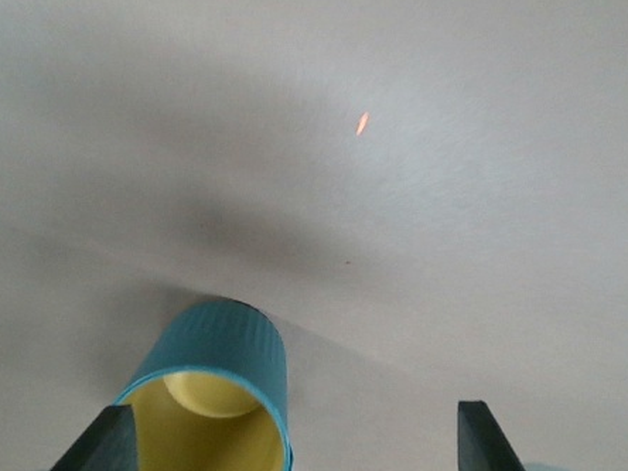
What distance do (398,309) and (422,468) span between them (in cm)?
10.4

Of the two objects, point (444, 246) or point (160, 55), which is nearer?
point (160, 55)

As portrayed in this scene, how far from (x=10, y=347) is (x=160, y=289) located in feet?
0.300

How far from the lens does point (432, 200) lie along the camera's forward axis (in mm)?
302

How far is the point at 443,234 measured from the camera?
0.306 metres

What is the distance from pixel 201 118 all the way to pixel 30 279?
131 millimetres

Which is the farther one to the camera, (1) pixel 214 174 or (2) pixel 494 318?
(2) pixel 494 318

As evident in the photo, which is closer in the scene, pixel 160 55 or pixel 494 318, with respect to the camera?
pixel 160 55

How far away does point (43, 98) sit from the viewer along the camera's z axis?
0.941ft

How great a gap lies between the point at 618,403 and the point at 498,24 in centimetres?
23.7

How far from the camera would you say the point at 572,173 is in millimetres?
300

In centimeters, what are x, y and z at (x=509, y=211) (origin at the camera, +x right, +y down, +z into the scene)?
(11.0, -1.4, 30.4)

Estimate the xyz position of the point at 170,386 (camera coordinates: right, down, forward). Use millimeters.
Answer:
(-82, 87, 320)

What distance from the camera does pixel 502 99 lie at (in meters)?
0.291

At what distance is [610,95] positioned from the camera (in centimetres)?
29.2

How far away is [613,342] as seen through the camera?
1.055ft

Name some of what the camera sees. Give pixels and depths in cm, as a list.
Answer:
- cup [224,345]: 25.6 cm

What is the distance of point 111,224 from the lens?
0.301m
